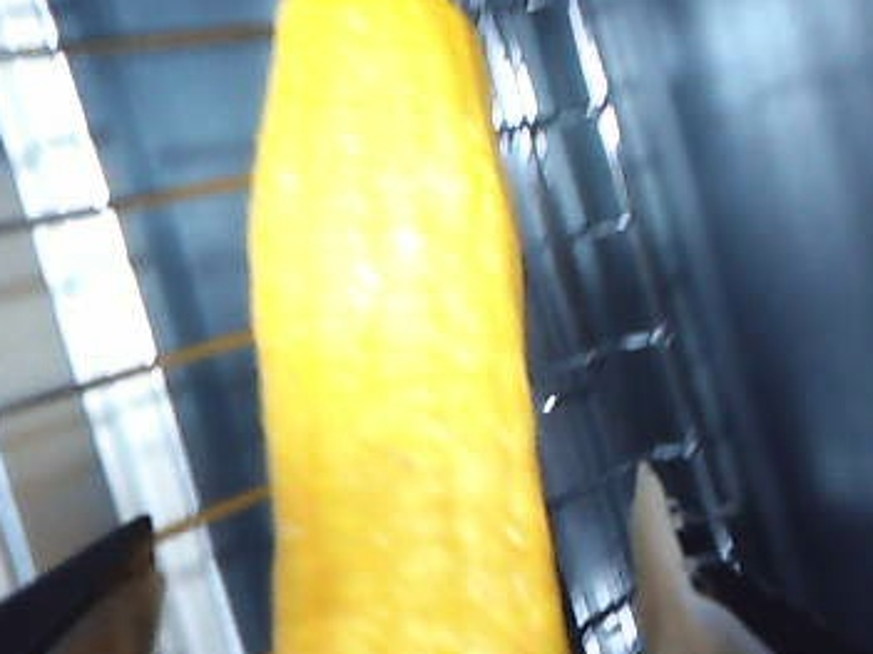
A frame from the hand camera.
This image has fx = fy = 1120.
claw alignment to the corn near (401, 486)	left: 0.1 cm, up: 0.8 cm
